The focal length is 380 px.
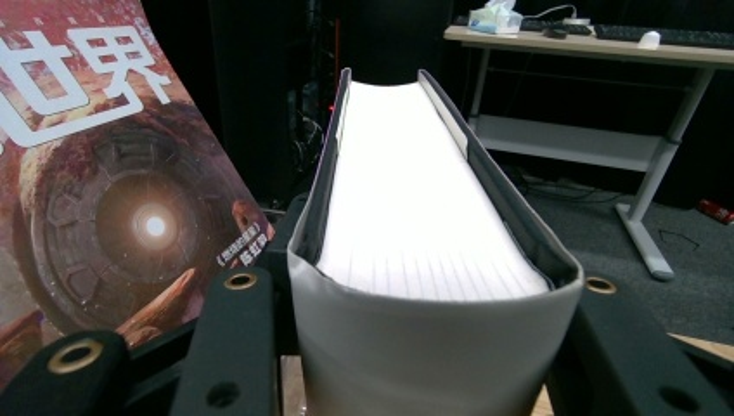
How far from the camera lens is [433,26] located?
1.28m

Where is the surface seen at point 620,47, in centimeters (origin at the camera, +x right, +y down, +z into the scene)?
(69.7, -43.9, 102.3)

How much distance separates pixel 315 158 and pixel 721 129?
67.48 inches

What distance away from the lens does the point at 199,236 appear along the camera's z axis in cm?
19.1

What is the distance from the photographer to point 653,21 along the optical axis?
1403 mm

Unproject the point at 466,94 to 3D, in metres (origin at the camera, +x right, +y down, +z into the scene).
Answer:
(0.426, -0.481, 1.596)

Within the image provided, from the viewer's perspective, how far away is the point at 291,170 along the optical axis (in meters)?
1.50

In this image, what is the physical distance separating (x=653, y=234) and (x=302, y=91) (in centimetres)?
161.7

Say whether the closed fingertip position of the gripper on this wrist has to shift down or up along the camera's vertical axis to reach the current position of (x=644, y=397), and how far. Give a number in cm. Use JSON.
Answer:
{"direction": "down", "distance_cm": 1.8}

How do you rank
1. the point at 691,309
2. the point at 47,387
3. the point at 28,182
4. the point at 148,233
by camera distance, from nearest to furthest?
the point at 47,387 < the point at 28,182 < the point at 148,233 < the point at 691,309

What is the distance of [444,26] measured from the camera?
1.24 meters

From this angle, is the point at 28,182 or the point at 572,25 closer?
the point at 28,182

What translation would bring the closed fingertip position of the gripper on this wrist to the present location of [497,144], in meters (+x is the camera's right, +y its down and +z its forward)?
(0.571, -0.285, 1.546)

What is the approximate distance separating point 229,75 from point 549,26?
103.5cm

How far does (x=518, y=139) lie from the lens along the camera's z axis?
1.63 m

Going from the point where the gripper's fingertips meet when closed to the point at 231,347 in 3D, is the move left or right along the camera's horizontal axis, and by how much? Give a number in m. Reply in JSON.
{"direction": "left", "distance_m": 0.029}

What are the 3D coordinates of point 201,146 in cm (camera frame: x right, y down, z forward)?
(-8.9, -3.3, 20.2)

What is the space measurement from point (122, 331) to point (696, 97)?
1.78 meters

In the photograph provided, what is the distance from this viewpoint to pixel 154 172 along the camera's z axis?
0.577ft

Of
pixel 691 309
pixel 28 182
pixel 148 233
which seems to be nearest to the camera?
pixel 28 182

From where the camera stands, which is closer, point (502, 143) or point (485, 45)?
point (485, 45)

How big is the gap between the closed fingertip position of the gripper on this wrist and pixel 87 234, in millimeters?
124

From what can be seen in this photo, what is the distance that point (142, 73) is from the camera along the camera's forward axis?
18.0cm

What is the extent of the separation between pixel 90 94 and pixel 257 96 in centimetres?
119.7

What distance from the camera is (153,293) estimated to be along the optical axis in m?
0.17

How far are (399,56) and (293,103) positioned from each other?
1.553 feet

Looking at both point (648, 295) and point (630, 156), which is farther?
point (630, 156)
